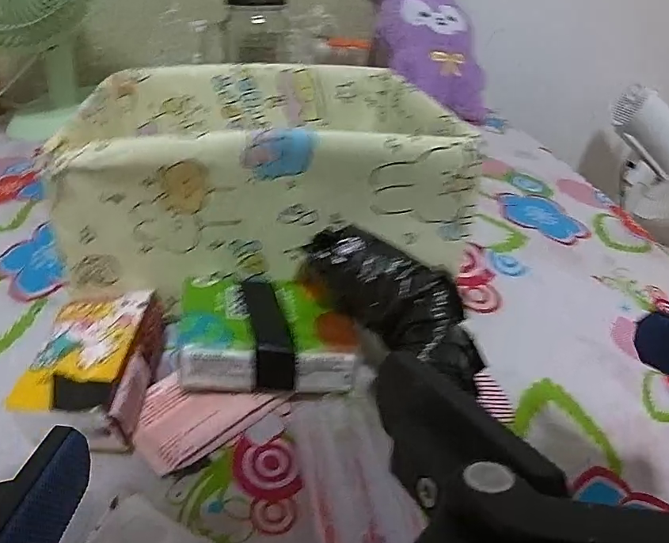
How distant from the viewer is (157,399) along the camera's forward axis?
18.5 centimetres

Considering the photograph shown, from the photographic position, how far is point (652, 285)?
31.3 centimetres

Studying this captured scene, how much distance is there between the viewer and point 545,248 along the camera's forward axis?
33.5 centimetres

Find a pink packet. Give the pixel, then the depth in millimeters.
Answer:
(204, 423), 176 millimeters

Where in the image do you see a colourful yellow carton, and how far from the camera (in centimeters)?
(93, 353), 17.6 centimeters

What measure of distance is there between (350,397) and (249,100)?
211mm

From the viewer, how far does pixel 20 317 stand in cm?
22.7

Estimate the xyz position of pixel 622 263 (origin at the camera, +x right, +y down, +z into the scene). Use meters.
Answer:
(0.226, -0.009, 0.333)

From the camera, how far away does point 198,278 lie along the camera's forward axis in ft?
0.703

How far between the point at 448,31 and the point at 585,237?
0.348 metres

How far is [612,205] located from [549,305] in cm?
22.9

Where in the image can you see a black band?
[267, 338]

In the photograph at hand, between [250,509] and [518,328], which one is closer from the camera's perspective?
[250,509]

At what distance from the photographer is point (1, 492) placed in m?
0.070

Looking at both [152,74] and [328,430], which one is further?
[152,74]

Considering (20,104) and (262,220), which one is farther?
(20,104)

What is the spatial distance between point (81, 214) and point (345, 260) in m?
0.111

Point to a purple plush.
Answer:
[434,44]

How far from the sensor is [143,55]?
598 millimetres

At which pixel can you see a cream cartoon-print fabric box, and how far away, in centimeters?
[267,186], 19.7 centimeters

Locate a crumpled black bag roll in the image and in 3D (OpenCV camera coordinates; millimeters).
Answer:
(386, 298), at (20, 10, 190)

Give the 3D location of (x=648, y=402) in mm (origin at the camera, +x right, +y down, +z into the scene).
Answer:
(171, 66, 216)

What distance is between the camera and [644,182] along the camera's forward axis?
2.308 feet
